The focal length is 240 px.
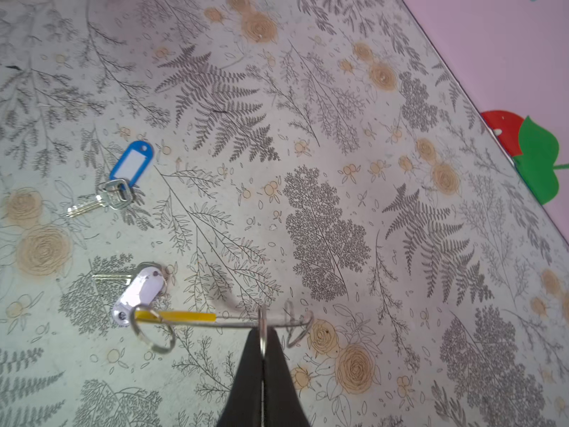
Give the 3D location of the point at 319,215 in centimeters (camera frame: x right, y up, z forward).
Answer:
(3.5, -0.2, 25.9)

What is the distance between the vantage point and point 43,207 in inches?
7.28

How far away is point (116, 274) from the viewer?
0.626ft

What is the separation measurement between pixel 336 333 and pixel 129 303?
18.8 cm

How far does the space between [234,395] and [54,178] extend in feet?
0.790

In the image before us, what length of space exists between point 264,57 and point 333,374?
0.326 meters

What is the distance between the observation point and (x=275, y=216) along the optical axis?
24.4cm

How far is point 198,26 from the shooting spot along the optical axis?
0.265 meters

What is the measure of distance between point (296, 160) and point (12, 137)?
0.264 meters

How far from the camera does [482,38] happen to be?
1.167 ft

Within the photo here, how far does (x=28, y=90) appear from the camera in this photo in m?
0.199

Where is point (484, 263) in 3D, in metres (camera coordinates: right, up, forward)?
(0.235, -0.055, 0.309)

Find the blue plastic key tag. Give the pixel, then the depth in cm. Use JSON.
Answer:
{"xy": [132, 163], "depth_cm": 21.1}

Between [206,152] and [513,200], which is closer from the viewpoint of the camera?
[206,152]

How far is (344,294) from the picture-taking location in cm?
24.8

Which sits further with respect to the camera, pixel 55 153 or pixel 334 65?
pixel 334 65

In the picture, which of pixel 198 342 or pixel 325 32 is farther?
pixel 325 32

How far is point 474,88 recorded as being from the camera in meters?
0.383
